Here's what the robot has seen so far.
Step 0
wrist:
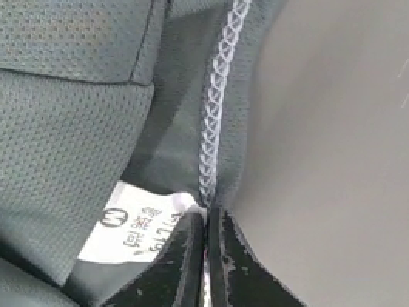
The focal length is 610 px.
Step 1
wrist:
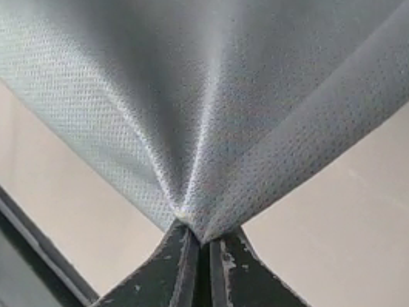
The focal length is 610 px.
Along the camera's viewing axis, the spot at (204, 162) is 0.130 metres out.
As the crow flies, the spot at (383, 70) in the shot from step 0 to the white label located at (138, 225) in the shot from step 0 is 0.070 metres.
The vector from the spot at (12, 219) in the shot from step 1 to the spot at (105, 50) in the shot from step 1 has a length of 0.387 metres.
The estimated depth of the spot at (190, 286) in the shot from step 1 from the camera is 0.096 metres.
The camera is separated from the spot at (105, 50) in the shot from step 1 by 0.154 metres.
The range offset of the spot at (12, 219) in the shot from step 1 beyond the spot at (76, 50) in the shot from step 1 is 0.351 metres.
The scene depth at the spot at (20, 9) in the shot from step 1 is 0.170 metres.
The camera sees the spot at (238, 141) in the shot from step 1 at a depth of 0.131 metres.
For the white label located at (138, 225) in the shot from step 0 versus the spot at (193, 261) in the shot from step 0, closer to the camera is the spot at (193, 261) in the shot from step 0.
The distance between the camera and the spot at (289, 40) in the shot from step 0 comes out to 0.134 metres.
